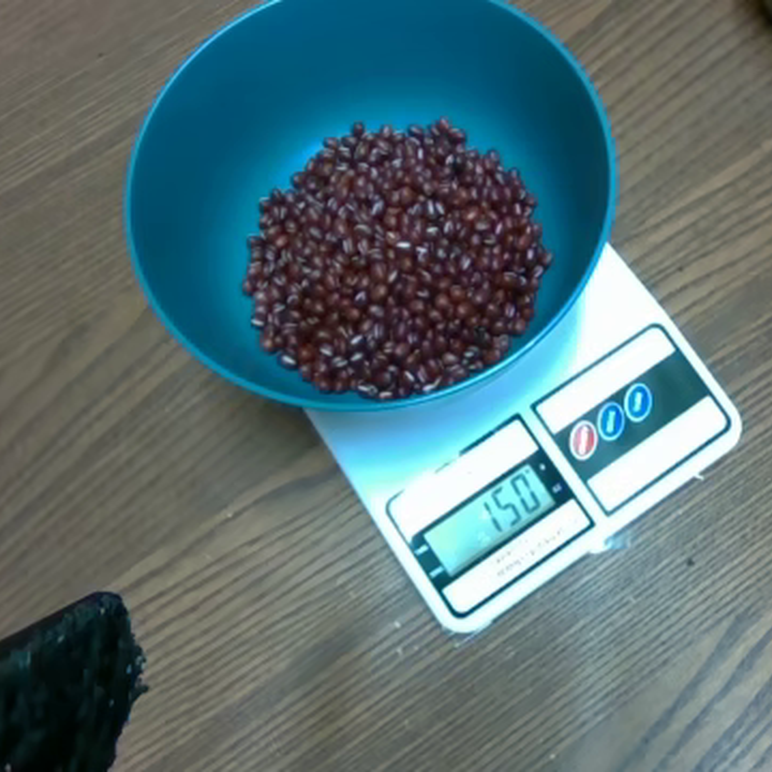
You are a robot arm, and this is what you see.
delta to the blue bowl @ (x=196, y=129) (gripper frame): 107 millimeters to the left, then 44 millimeters up, then 210 millimeters forward.
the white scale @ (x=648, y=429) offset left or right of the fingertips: 73 millimeters to the right.
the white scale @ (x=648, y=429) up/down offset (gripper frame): 73 millimeters down.
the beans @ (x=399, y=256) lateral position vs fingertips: 30 millimeters to the left.
